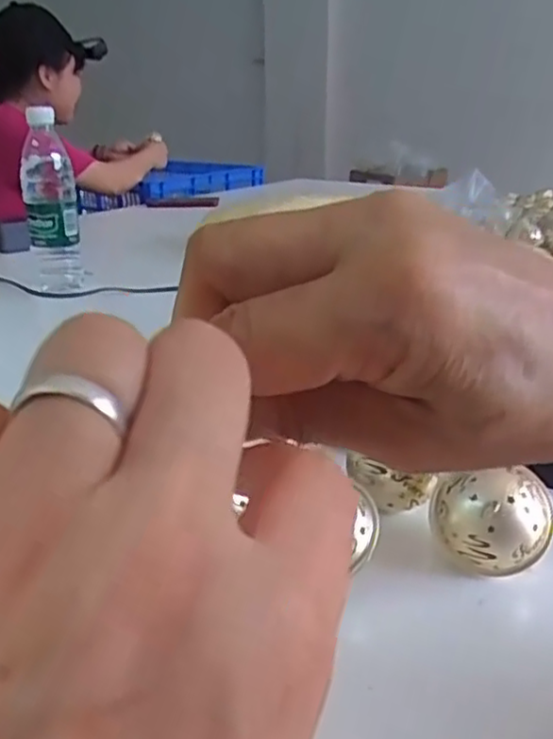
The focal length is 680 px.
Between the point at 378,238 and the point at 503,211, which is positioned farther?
the point at 503,211

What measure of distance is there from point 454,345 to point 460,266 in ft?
0.053

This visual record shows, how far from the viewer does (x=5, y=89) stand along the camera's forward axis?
1621 millimetres

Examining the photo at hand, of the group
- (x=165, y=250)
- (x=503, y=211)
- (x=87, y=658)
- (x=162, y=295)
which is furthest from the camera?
(x=165, y=250)

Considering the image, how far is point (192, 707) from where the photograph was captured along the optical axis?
76mm

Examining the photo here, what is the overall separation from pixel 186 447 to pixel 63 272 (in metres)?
0.844

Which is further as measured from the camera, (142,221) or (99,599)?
(142,221)

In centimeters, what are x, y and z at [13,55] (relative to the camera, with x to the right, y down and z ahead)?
(-61.7, -73.6, 158.1)

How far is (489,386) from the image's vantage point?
142mm

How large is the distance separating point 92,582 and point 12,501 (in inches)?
0.57

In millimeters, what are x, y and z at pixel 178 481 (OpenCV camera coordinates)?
(-13, 15, 91)

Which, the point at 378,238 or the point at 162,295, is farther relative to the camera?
the point at 162,295

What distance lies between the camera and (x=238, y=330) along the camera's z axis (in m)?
0.144

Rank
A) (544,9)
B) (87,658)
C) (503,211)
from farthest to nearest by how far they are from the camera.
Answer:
1. (503,211)
2. (544,9)
3. (87,658)

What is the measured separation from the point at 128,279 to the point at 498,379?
4.485 feet

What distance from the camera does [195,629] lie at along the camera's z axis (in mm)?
79

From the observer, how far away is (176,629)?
0.255 feet

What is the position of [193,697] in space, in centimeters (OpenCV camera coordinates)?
(-0.9, 3.7, 7.6)

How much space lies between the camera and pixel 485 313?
13.9 centimetres

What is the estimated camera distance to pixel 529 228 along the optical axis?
1.051 meters

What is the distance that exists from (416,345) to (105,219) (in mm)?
1453

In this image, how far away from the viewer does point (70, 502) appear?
3.24 inches

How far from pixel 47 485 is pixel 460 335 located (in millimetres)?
87
